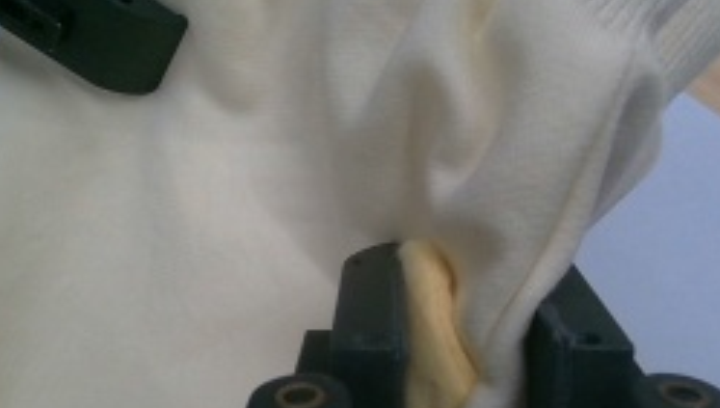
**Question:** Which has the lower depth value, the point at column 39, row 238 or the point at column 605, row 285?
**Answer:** point at column 39, row 238

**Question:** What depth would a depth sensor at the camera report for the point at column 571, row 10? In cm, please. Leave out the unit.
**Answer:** 7.9

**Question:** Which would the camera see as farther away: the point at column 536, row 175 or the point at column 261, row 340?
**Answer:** point at column 261, row 340

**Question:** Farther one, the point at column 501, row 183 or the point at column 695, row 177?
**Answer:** point at column 695, row 177

